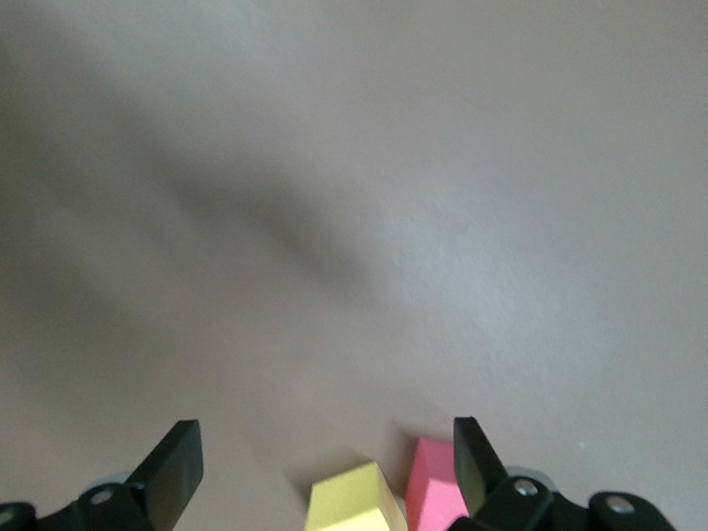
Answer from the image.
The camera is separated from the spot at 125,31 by 31cm.
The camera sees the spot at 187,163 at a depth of 32cm.
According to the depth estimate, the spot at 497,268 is 33cm from the camera.
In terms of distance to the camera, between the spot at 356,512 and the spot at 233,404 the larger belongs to the spot at 233,404.
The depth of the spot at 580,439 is 35cm.
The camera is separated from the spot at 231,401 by 35cm.
